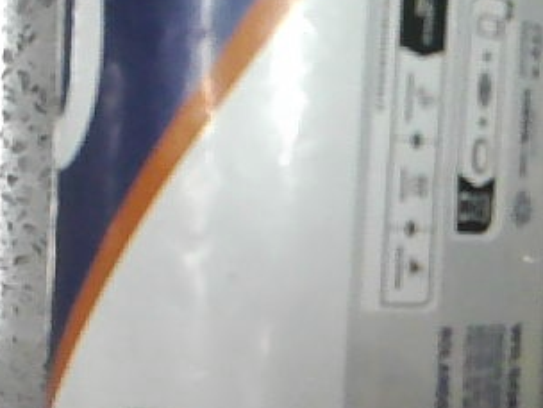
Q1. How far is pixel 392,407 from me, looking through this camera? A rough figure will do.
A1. Its depth is about 0.08 metres.

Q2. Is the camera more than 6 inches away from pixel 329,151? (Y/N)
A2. N

